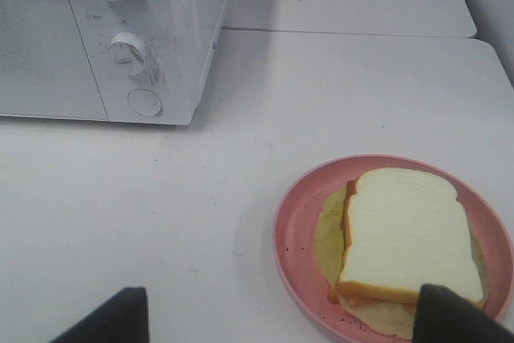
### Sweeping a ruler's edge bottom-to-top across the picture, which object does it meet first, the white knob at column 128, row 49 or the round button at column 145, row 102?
The round button

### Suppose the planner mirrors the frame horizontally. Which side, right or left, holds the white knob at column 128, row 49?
Right

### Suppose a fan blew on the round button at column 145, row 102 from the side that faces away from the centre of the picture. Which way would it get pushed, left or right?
Right

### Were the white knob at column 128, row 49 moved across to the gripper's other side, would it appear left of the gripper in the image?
No

